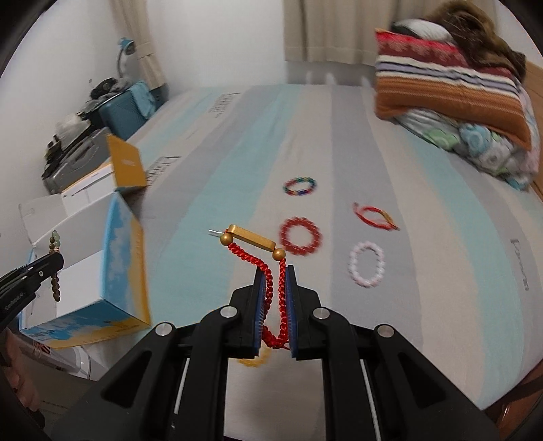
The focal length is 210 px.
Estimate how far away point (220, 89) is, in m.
1.013
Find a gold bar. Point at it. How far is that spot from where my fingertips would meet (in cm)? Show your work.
Where the fingertips would meet: pixel (278, 278), depth ~ 12.9 cm
Gold bar: pixel (240, 233), depth ~ 11.9 cm
Ahead = object depth - fingertip depth = 11.9 - 12.9 = -1.0 cm
Right of the fingertips ~ -2.2 cm
Down from the fingertips ~ -2.9 cm
Distance = sqrt(ahead**2 + right**2 + down**2) = sqrt((-1.0)**2 + (-2.2)**2 + (-2.9)**2) = 3.8 cm
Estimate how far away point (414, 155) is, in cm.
53.2
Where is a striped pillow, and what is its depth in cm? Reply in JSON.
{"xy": [425, 74], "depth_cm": 46.7}
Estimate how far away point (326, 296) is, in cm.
28.2
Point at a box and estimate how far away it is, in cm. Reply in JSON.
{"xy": [102, 282], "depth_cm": 18.6}
